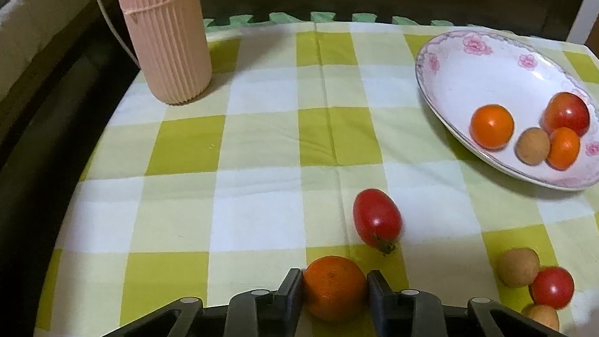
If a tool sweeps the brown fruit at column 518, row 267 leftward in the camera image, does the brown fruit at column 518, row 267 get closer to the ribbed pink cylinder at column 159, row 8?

Yes

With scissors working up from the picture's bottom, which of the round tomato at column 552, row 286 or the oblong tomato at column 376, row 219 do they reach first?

The round tomato

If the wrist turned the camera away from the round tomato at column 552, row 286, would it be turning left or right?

Left

